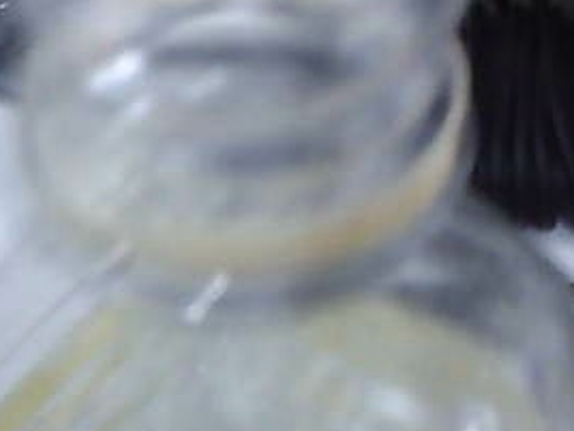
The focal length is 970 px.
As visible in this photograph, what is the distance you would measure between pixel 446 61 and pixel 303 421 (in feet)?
0.351

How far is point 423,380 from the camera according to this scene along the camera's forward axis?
228 millimetres

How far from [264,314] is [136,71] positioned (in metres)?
0.080

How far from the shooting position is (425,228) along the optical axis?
0.845 feet

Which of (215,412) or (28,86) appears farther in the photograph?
(28,86)

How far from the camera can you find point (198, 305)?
24.5 centimetres

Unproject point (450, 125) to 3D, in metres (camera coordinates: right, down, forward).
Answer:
(0.044, -0.024, 0.260)

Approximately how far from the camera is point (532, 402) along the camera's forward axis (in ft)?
0.742

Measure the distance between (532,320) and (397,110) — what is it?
63 millimetres

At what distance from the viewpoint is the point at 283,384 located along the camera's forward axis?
0.227 meters

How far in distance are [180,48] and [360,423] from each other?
0.376ft

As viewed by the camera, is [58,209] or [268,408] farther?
[58,209]

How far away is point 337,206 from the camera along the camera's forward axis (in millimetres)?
250

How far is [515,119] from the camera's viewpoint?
10.08 inches

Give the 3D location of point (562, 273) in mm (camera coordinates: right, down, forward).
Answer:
(71, 15, 254)

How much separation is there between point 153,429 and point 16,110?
123 millimetres

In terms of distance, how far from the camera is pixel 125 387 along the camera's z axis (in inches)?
9.02

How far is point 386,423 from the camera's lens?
22.0 cm

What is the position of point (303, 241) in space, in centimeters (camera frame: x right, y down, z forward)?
(0.4, 0.6, 24.9)

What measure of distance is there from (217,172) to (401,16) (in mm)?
65
